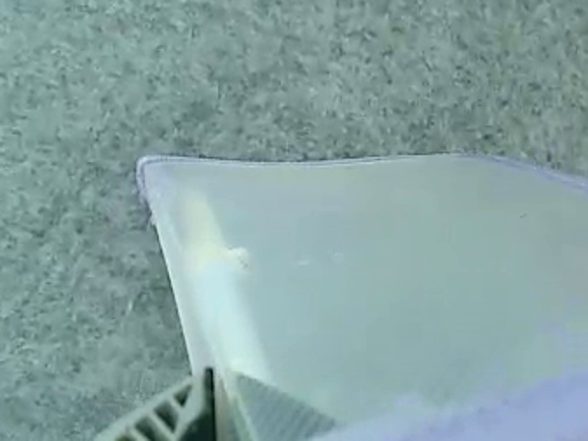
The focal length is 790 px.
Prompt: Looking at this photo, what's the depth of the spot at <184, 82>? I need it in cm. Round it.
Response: 29 cm.

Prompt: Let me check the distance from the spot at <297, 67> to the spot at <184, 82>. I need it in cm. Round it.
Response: 5 cm.

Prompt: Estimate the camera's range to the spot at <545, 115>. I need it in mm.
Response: 338 mm.

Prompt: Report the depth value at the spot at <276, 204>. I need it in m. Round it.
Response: 0.26 m.

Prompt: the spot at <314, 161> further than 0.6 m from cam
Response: Nope.

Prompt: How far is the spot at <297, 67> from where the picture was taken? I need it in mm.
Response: 307 mm.

